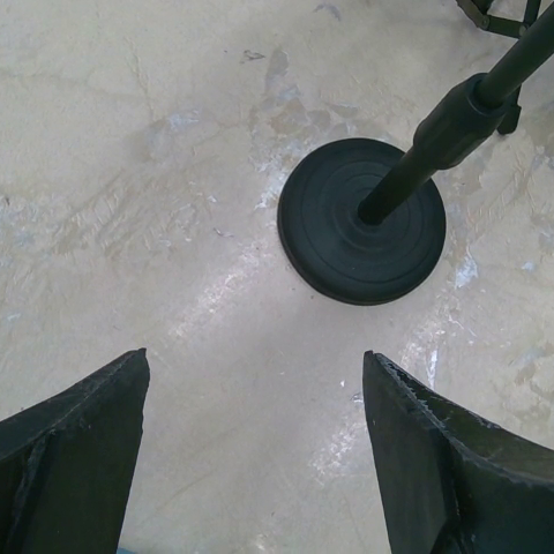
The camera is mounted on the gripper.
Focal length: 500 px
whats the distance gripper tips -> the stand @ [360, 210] Approx. 0.179 metres.
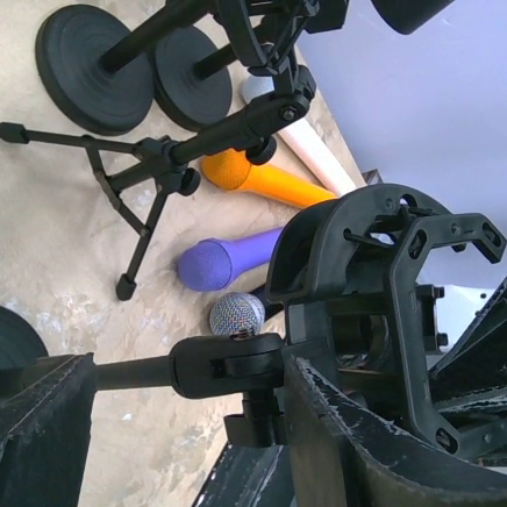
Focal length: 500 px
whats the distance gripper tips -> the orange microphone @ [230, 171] Approx. 0.364 metres.
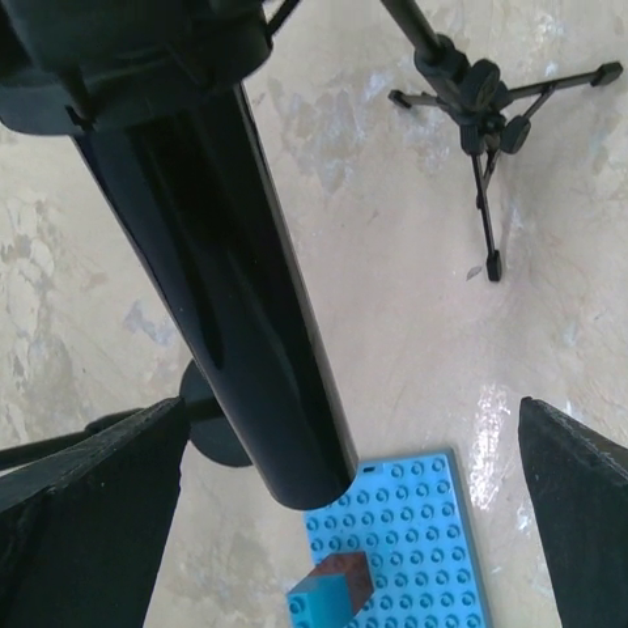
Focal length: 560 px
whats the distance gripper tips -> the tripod Approx. 0.175 metres.
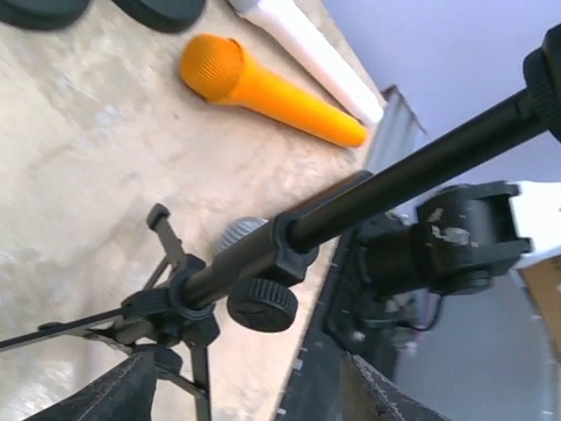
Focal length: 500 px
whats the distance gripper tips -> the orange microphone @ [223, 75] Approx. 0.287 metres.
